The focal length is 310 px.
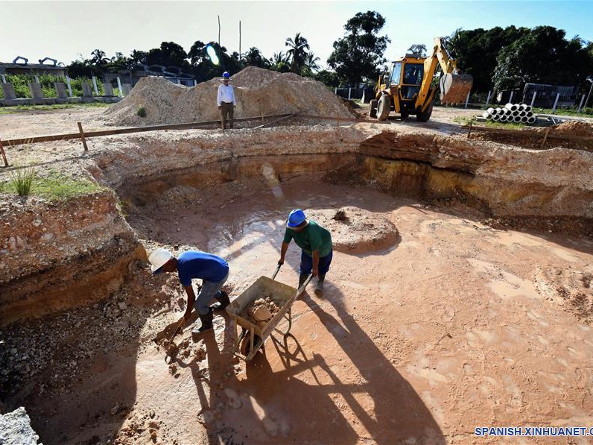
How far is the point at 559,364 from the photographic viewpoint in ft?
15.2

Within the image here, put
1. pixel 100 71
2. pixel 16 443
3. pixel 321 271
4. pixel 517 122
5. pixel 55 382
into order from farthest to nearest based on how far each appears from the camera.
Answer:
pixel 100 71
pixel 517 122
pixel 321 271
pixel 55 382
pixel 16 443

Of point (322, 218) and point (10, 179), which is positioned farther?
point (322, 218)

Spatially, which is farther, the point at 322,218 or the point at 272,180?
the point at 272,180

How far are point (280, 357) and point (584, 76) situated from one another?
3522 cm

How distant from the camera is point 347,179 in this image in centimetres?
1184

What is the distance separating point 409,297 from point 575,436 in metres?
2.64

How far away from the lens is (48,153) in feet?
25.9

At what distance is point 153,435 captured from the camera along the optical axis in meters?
3.52

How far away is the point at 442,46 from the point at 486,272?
1087 centimetres

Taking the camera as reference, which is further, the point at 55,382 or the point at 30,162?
the point at 30,162

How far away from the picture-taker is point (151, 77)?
16.8m

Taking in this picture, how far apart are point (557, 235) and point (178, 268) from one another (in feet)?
32.5

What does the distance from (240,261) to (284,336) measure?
2.62 m

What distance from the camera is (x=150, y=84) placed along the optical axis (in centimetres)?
1632

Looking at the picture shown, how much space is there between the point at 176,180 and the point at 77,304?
17.1ft

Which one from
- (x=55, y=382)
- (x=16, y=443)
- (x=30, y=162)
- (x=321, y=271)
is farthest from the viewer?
(x=30, y=162)

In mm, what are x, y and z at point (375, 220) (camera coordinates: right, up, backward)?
(2128, 60, -8467)

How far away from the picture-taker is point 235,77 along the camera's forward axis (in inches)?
714

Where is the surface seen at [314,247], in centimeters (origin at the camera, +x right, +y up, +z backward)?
(27, -40, -493)

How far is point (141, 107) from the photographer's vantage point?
15.0 m

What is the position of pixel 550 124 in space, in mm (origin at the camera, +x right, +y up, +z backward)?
(12394, 4795, -15407)

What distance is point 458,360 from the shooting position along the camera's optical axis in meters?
4.56
